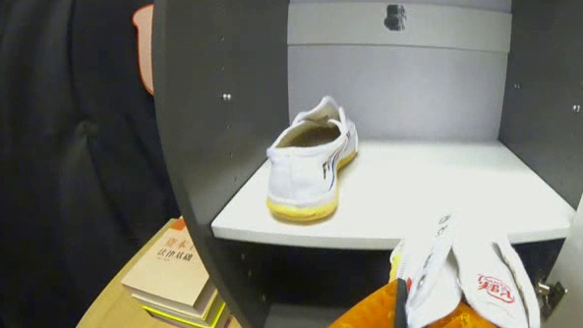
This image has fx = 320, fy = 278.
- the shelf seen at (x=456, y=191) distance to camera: 301 millimeters
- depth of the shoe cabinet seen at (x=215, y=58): 285 millimeters
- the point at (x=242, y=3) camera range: 306 millimeters
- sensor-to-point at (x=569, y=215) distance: 214 millimeters
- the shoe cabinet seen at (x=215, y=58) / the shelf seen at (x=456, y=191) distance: 285 millimeters
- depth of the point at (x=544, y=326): 216 millimeters
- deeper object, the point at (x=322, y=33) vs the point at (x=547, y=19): The point at (x=322, y=33)
